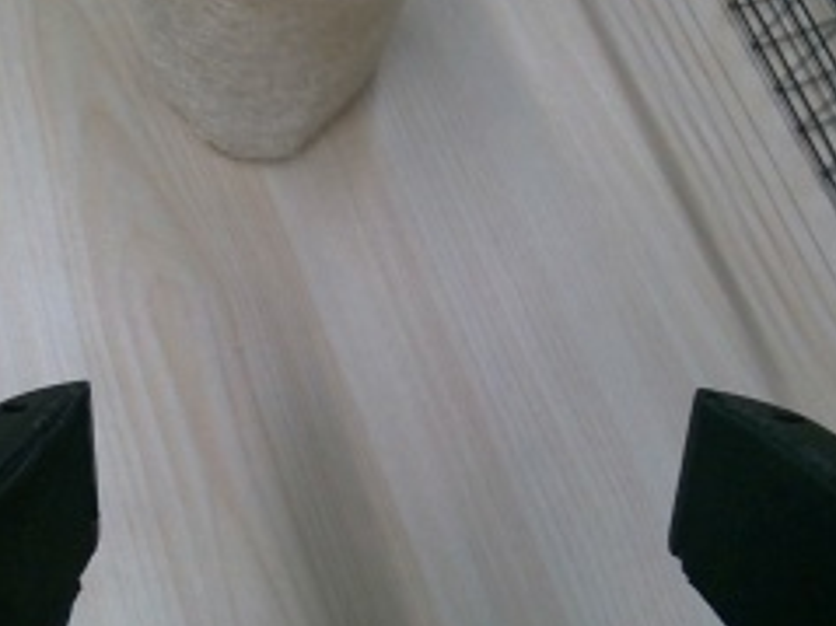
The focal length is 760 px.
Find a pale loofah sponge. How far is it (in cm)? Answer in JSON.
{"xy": [267, 26], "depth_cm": 14.8}
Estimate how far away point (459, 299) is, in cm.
19.3
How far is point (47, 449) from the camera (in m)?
0.083
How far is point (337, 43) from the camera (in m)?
0.159
